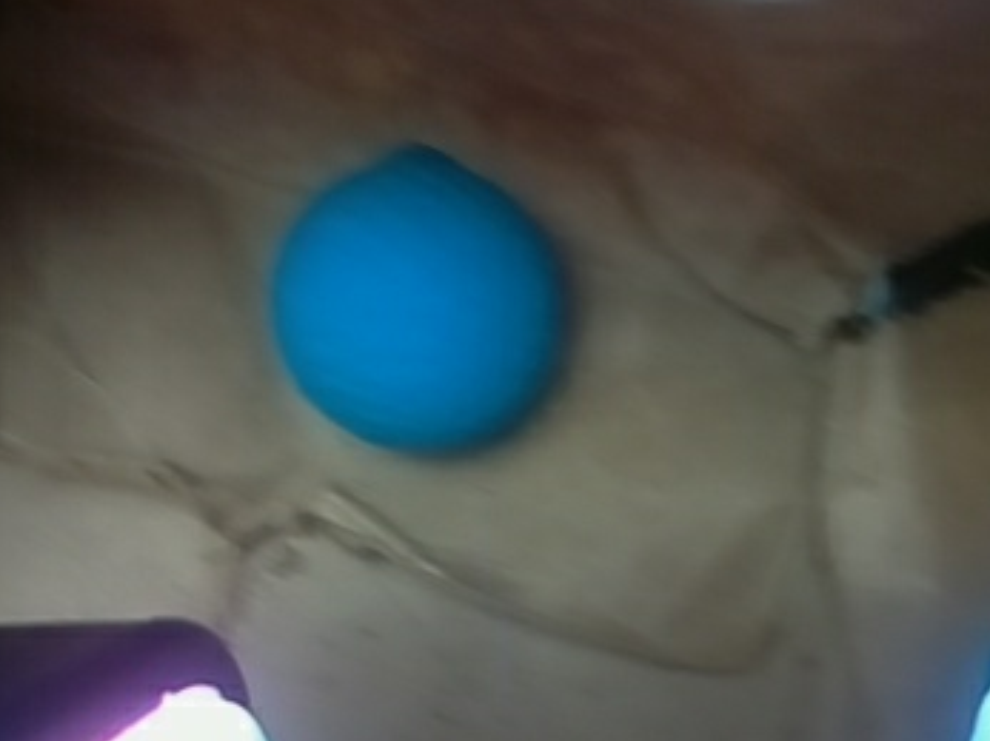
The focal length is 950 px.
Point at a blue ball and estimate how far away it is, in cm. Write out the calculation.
Location: (415, 277)
Opposite edges: (306, 209), (535, 406)
Span in the image = √((535 - 306)² + (406 - 209)²) = 302 px
True span ≈ 4.1 cm
Depth = focal length × true span / span in the image = 950 × 4.1 / 302 = 12.9 cm
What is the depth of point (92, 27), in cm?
13.6
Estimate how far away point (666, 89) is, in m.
0.13
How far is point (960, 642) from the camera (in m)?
0.13
